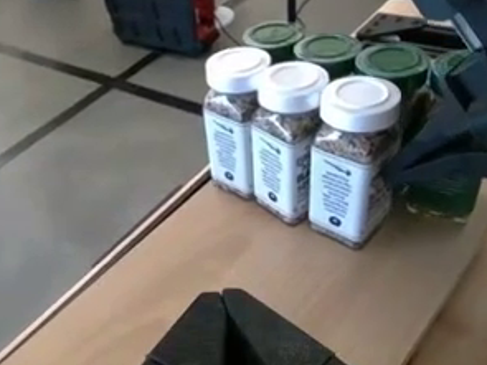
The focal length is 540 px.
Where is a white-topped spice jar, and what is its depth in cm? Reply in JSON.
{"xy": [359, 134], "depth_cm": 30.9}
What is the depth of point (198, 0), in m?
2.274
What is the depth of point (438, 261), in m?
0.346
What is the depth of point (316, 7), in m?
2.603
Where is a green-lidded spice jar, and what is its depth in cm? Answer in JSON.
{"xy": [330, 52], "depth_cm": 35.3}
